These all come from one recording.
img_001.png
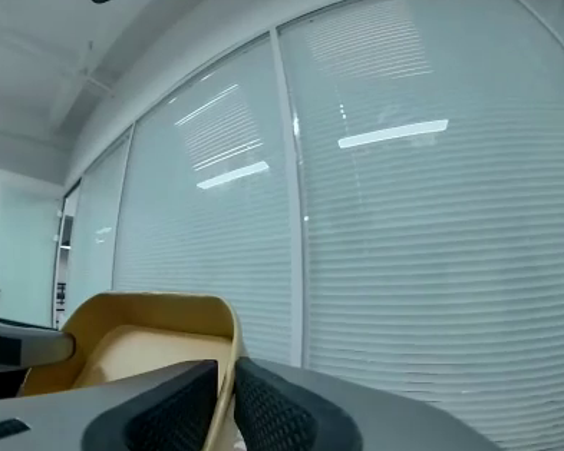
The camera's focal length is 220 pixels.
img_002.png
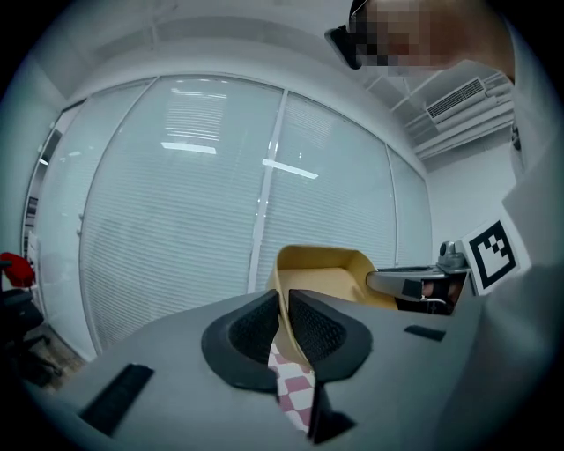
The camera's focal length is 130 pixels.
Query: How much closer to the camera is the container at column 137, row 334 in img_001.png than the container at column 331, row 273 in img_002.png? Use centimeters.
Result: 3.9 centimetres
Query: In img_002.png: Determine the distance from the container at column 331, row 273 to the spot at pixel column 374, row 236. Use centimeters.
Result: 88.0 centimetres
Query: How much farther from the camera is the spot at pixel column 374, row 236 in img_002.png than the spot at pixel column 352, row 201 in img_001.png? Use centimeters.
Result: 25.8 centimetres
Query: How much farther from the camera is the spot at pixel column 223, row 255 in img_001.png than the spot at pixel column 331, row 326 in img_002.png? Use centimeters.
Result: 61.4 centimetres
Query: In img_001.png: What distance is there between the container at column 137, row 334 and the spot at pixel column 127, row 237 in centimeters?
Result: 109.6 centimetres
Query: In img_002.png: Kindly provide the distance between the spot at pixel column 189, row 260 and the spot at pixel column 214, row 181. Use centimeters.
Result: 37.6 centimetres
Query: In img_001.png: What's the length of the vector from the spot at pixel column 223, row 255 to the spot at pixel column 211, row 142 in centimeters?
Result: 47.9 centimetres
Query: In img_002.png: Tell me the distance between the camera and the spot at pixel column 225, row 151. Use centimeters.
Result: 59.0 centimetres
